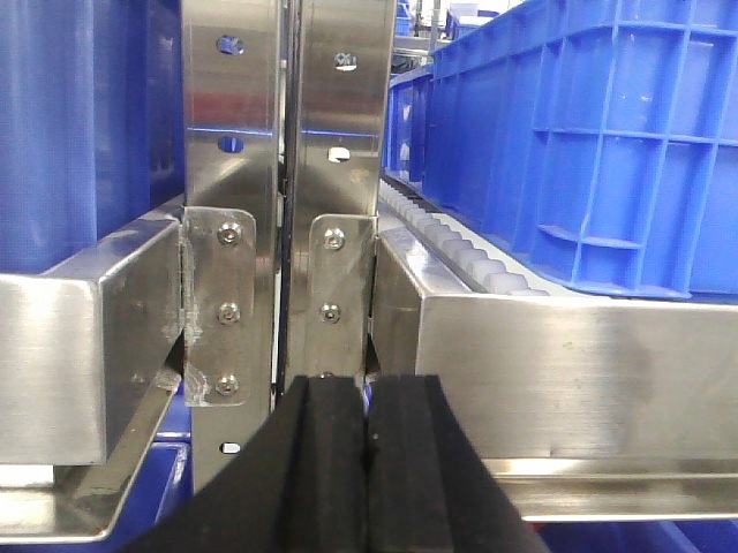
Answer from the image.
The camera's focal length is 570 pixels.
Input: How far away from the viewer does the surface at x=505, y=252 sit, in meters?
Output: 0.352 meters
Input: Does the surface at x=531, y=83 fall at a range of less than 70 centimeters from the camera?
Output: yep
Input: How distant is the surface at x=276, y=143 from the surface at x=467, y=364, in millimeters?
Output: 148 millimeters
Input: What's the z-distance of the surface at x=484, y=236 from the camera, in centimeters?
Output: 40.3 centimeters
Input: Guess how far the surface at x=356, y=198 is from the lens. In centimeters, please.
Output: 32.2 centimeters
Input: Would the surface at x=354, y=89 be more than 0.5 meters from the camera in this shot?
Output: nope
